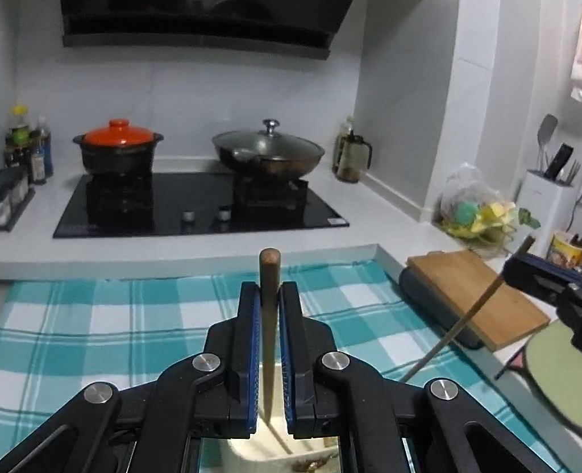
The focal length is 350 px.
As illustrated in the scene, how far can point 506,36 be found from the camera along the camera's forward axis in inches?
30.60

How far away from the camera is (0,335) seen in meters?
0.44

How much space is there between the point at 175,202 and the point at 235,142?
230 millimetres

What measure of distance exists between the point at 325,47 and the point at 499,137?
2.088 ft

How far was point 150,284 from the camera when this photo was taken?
66.9 cm

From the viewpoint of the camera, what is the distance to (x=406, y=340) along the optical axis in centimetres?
63.5

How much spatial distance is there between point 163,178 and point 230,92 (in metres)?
0.37

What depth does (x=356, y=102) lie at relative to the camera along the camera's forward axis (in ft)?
4.20

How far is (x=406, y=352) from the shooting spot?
0.60 m

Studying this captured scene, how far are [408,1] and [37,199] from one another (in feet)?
4.23

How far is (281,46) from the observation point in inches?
39.97

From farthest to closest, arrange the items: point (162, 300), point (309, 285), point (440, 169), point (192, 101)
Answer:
point (192, 101), point (440, 169), point (309, 285), point (162, 300)

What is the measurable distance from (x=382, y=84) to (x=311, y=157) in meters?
0.47

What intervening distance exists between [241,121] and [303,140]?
0.921 feet

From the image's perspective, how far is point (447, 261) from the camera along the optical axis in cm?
77.1

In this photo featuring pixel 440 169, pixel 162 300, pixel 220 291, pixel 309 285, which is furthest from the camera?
pixel 440 169

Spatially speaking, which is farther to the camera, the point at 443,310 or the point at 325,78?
the point at 325,78

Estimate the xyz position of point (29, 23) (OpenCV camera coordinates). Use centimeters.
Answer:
(-82.4, -65.7, 72.3)

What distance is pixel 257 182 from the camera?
3.056ft

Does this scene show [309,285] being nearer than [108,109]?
Yes

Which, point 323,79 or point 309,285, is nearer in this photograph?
point 309,285

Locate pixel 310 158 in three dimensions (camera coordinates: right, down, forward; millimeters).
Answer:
(53, -204, 913)

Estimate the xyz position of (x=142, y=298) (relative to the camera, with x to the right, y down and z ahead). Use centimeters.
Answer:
(-28.3, 12.5, 62.8)
